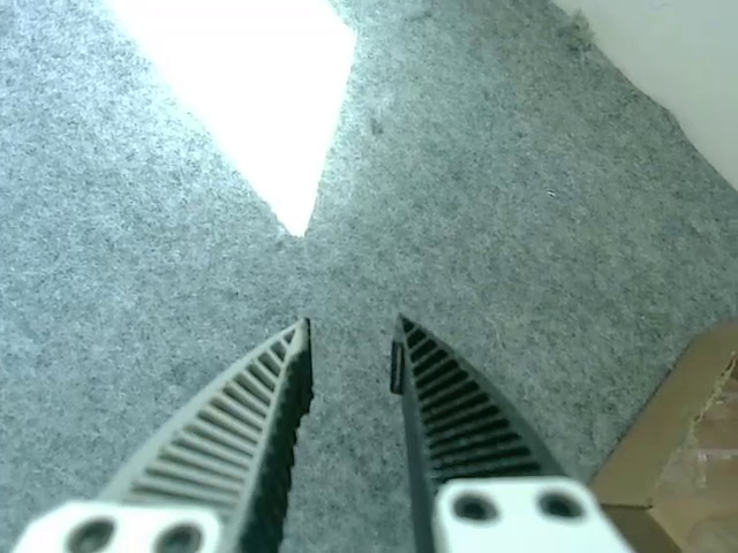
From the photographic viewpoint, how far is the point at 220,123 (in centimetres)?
29.2

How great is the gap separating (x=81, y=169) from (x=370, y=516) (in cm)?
22.2

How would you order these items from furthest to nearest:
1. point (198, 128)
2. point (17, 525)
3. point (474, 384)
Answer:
1. point (198, 128)
2. point (17, 525)
3. point (474, 384)

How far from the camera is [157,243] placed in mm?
260

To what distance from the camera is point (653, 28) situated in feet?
1.307

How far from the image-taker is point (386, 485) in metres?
0.244

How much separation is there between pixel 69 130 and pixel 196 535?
263 millimetres

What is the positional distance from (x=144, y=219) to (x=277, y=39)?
0.142 metres

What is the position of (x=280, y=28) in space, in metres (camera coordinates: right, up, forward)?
(-0.054, 0.158, 0.323)

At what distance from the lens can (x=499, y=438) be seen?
96mm

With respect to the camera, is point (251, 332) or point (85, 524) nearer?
point (85, 524)

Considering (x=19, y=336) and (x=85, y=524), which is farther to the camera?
(x=19, y=336)

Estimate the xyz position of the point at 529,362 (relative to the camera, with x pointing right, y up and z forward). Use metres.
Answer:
(0.091, -0.045, 0.293)

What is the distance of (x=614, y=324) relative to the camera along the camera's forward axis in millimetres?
322

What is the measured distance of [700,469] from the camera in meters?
0.295

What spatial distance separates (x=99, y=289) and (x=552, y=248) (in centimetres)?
25.8

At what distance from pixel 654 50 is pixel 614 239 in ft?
0.570

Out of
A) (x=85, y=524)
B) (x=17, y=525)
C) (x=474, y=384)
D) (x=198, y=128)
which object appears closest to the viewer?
(x=85, y=524)

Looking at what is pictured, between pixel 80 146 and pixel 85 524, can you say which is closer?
pixel 85 524

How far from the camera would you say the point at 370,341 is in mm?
267

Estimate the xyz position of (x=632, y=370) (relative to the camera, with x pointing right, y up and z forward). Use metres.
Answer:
(0.160, -0.053, 0.315)

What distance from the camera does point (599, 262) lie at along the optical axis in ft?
1.097

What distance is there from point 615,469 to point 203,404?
9.82 inches
